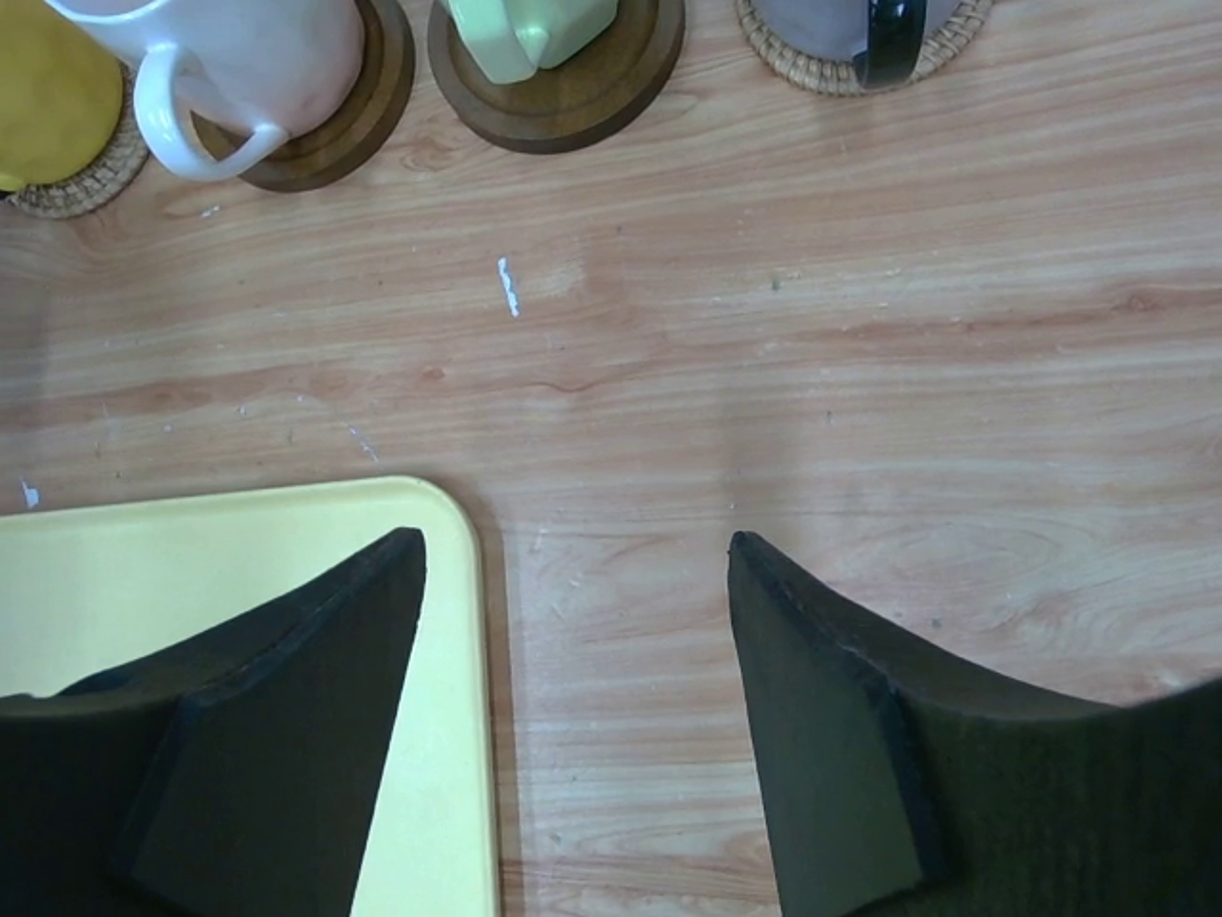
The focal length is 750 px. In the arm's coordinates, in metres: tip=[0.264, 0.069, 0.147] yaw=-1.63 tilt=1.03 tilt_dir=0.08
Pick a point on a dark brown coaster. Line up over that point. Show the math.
Dark brown coaster: at (569, 106)
Going straight down, the gripper lands at: (665, 558)
Offset right in the image ≈ -0.036 m
Offset up in the image ≈ 0.180 m
Image right, in the arm's axes = (cos(yaw), sin(yaw)) = (cos(-1.63), sin(-1.63)) = (-0.059, -0.998)
Image up, in the arm's axes = (-sin(yaw), cos(yaw)) = (0.998, -0.059)
Move = offset right × image right + offset up × image up = -0.036 × (-0.059, -0.998) + 0.180 × (0.998, -0.059) = (0.182, 0.025) m
Target = tip + move = (0.264, 0.069) + (0.182, 0.025) = (0.446, 0.094) m
Length of the move = √(0.182² + 0.025²) = 0.184 m
Lined up before the move (within 0.02 m)? 0.184 ≥ 0.02, so no
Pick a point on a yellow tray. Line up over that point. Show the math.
Yellow tray: at (107, 583)
Going straight down, the gripper lands at: (665, 558)
Offset right in the image ≈ -0.253 m
Offset up in the image ≈ -0.013 m
Image right, in the arm's axes = (cos(yaw), sin(yaw)) = (cos(-1.63), sin(-1.63)) = (-0.059, -0.998)
Image up, in the arm's axes = (-sin(yaw), cos(yaw)) = (0.998, -0.059)
Move = offset right × image right + offset up × image up = -0.253 × (-0.059, -0.998) + (-0.013) × (0.998, -0.059) = (0.002, 0.253) m
Target = tip + move = (0.264, 0.069) + (0.002, 0.253) = (0.266, 0.322) m
Length of the move = √(0.002² + 0.253²) = 0.253 m
Lined up before the move (within 0.02 m)? 0.253 ≥ 0.02, so no
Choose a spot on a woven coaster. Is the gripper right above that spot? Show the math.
Woven coaster: at (829, 77)
Going straight down, the gripper lands at: (665, 558)
Offset right in the image ≈ 0.065 m
Offset up in the image ≈ 0.182 m
Image right, in the arm's axes = (cos(yaw), sin(yaw)) = (cos(-1.63), sin(-1.63)) = (-0.059, -0.998)
Image up, in the arm's axes = (-sin(yaw), cos(yaw)) = (0.998, -0.059)
Move = offset right × image right + offset up × image up = 0.065 × (-0.059, -0.998) + 0.182 × (0.998, -0.059) = (0.178, -0.076) m
Target = tip + move = (0.264, 0.069) + (0.178, -0.076) = (0.442, -0.007) m
Length of the move = √(0.178² + (-0.076)²) = 0.194 m
Lined up (within 0.02 m)? 0.194 ≥ 0.02, so no
